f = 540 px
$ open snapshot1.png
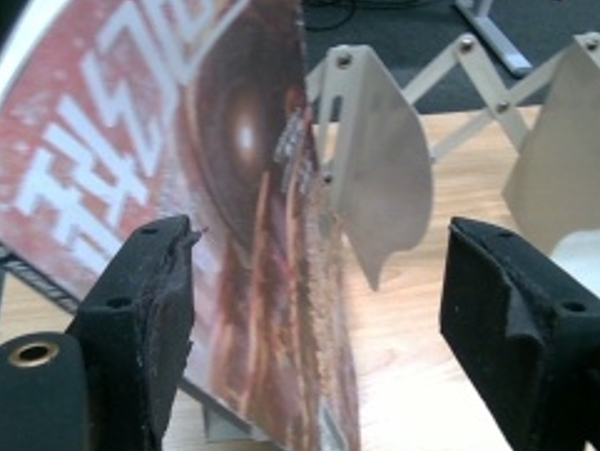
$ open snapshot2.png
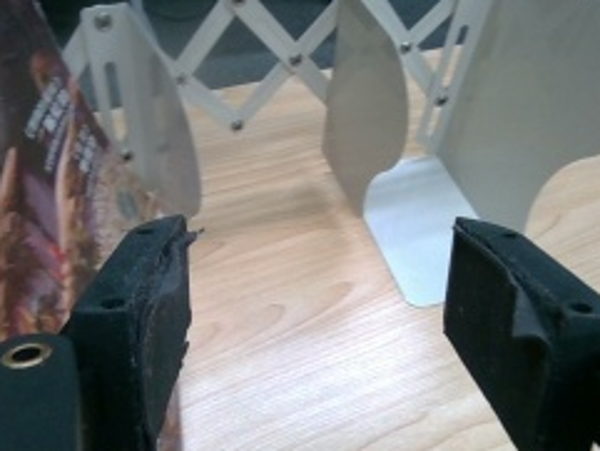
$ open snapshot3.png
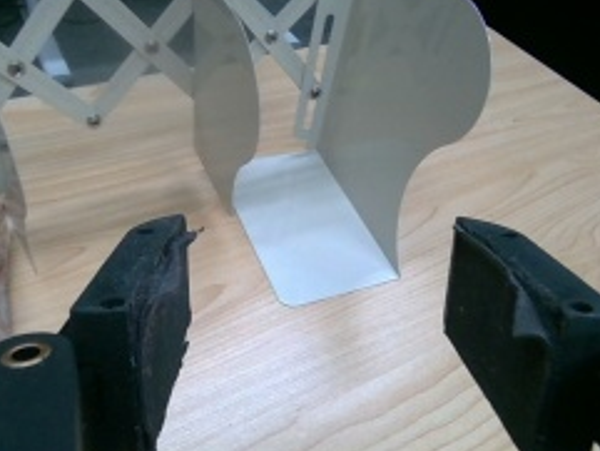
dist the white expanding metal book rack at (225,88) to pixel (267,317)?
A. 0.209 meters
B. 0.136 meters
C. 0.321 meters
B. 0.136 meters
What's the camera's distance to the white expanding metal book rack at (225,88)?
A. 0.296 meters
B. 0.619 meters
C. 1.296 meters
A. 0.296 meters
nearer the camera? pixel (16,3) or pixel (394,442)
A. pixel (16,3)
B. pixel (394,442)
B. pixel (394,442)
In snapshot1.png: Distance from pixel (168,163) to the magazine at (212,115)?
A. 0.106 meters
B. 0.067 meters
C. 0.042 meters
C. 0.042 meters
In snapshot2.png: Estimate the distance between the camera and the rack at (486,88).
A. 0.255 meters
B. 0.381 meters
B. 0.381 meters
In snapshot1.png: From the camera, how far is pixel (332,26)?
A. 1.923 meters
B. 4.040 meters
A. 1.923 meters
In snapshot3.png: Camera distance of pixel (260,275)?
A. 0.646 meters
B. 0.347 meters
B. 0.347 meters
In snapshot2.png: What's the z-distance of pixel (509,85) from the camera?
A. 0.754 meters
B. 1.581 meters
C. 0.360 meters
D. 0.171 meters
C. 0.360 meters
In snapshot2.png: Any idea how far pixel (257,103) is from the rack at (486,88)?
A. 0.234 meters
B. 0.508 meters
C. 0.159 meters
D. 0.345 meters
C. 0.159 meters
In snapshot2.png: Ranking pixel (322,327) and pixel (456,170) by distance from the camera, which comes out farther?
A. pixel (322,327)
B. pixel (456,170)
B. pixel (456,170)
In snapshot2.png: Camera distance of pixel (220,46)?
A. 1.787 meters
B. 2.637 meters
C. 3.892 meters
A. 1.787 meters
